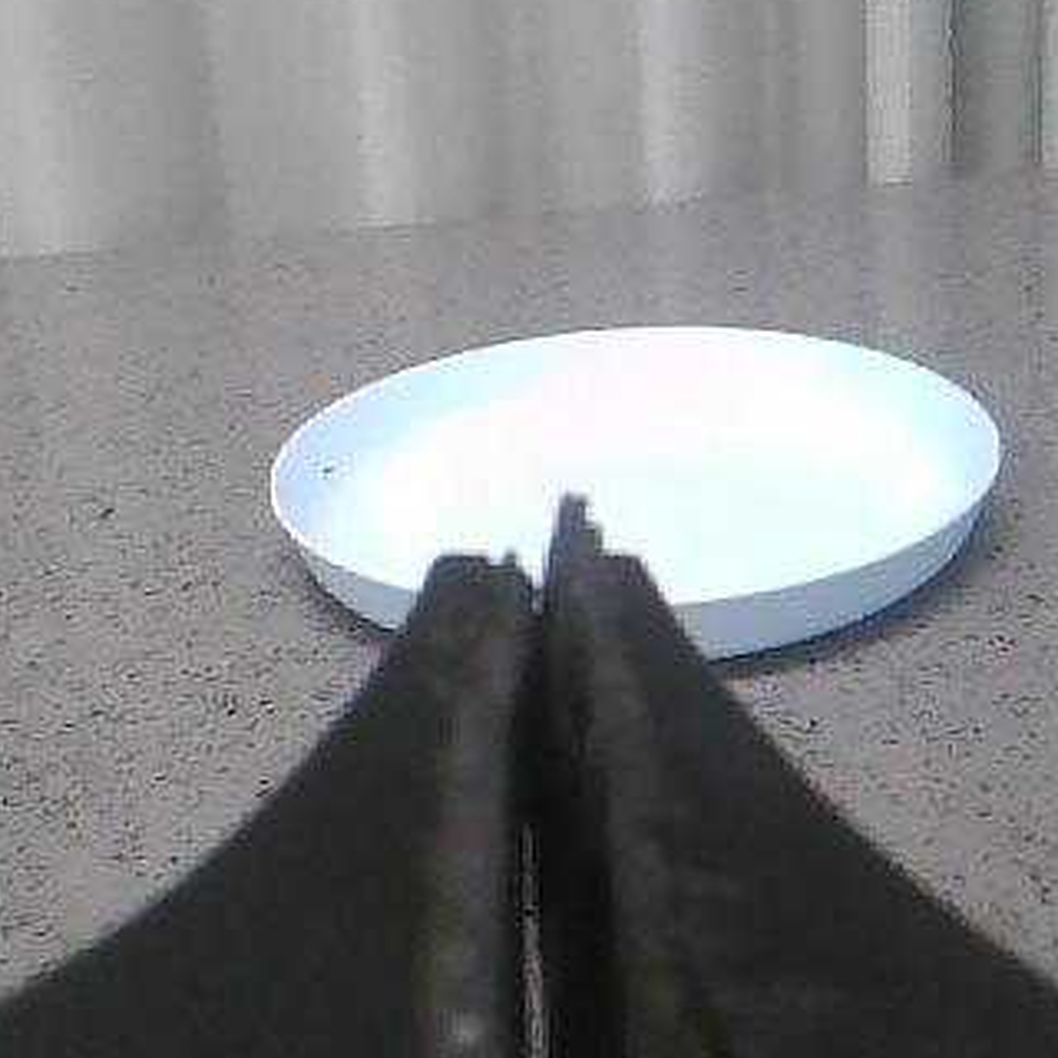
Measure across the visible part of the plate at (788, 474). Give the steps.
Real span ≈ 18.0 cm
Edge pixels: (284, 451), (975, 514)
Span in pixels = √((975 − 284)² + (514 − 451)²) = 694 px
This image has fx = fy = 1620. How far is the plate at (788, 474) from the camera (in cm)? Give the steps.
Distance = focal length × real span / span in pixels = 1620 × 18.0 / 694 = 42.0 cm
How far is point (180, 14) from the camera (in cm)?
73.8
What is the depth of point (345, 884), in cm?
7.4
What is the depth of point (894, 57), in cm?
75.8
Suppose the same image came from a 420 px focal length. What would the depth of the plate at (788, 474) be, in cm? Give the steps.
Distance = focal length × real span / span in pixels = 420 × 18.0 / 694 = 10.9 cm
